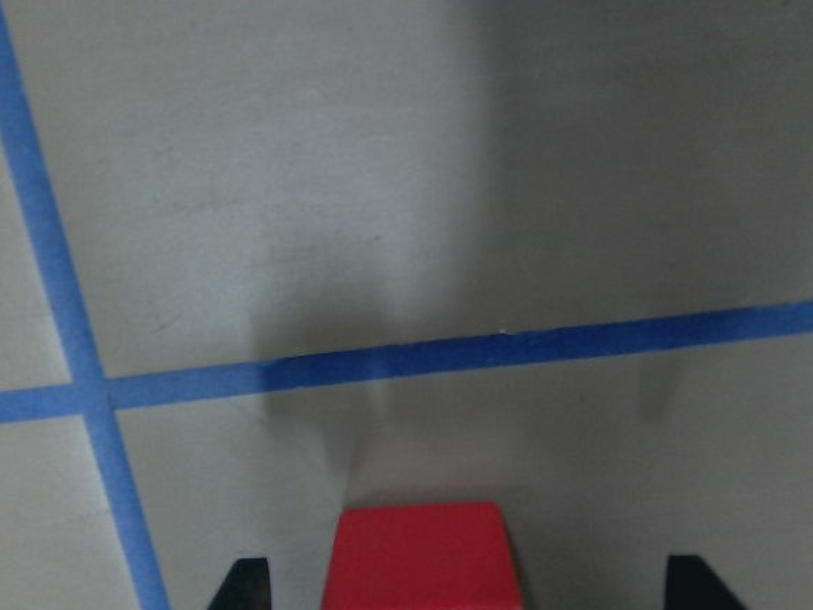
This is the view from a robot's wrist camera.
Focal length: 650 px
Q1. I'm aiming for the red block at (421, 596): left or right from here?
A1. left

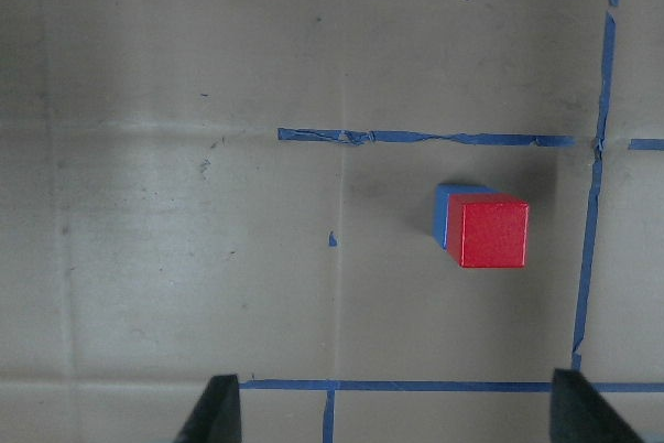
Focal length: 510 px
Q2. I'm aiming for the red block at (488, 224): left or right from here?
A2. right

